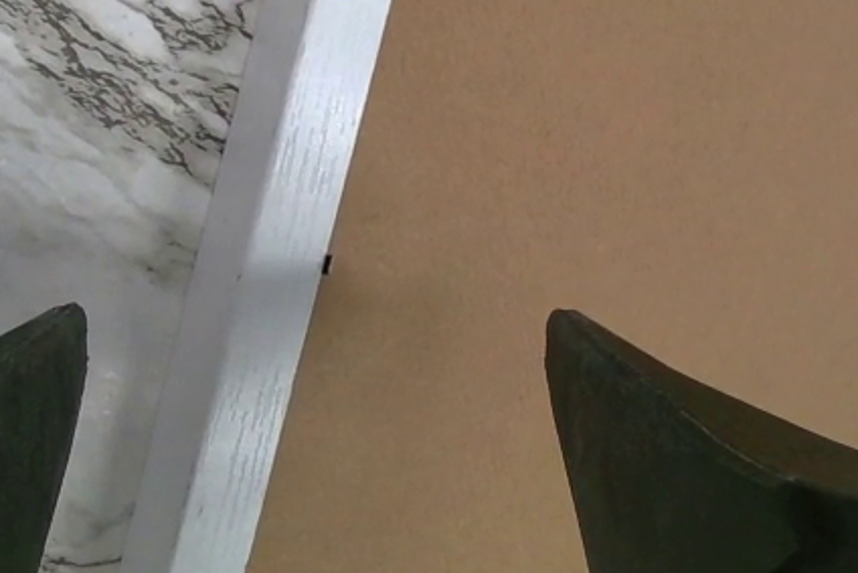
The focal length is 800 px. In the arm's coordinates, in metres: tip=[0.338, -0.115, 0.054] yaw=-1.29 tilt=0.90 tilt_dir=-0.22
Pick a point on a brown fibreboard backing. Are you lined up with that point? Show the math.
Brown fibreboard backing: pixel (682, 90)
Going straight down, the gripper lands at: (277, 310)
Gap right in the picture ≈ 0.131 m
Gap up in the picture ≈ 0.049 m
Picture right, in the arm's axes = (cos(yaw), sin(yaw)) = (cos(-1.29), sin(-1.29)) = (0.277, -0.961)
Picture up, in the arm's axes = (-sin(yaw), cos(yaw)) = (0.961, 0.277)
Move = gap right * picture right + gap up * picture up = 0.131 * (0.277, -0.961) + 0.049 * (0.961, 0.277) = (0.083, -0.112) m
New position = tip + move = (0.338, -0.115) + (0.083, -0.112) = (0.421, -0.227) m
Distance to move = sqrt(0.083^2 + (-0.112)^2) = 0.139 m
Lined up (within 0.02 m)? 0.139 >= 0.02, so no
